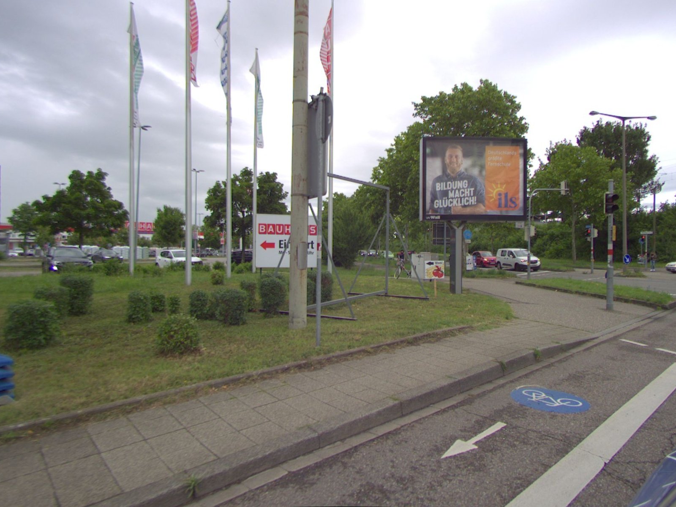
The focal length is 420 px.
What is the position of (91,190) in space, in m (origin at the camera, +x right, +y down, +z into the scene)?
(-20.58, -5.08, 35.22)

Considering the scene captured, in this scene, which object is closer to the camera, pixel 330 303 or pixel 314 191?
pixel 314 191

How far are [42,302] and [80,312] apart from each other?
2595mm

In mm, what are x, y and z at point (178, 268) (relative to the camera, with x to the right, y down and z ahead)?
(-8728, 769, 23194)

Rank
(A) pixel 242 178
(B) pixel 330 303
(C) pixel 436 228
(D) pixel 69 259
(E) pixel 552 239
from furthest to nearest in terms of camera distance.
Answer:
(E) pixel 552 239, (C) pixel 436 228, (A) pixel 242 178, (D) pixel 69 259, (B) pixel 330 303

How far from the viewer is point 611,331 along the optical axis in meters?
8.32

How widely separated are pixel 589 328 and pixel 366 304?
15.7ft

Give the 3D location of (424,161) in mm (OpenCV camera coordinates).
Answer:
(3007, -3080, 14484)

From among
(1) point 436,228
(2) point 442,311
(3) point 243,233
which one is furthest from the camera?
(1) point 436,228

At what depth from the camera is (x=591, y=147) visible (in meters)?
43.0

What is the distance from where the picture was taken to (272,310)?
8.70 meters

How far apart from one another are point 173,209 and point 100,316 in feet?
174

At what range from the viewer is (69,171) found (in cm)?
3471

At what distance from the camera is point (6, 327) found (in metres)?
6.02

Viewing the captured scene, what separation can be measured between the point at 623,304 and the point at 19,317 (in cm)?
1432

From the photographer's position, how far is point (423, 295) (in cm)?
1150

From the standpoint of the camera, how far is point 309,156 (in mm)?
7307

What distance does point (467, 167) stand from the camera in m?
14.5

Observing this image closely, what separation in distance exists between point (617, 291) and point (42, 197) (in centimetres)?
3875

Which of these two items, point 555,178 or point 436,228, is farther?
point 555,178

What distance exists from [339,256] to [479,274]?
1151 cm

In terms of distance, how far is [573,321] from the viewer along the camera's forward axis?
9.13 metres

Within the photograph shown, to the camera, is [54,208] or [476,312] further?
[54,208]
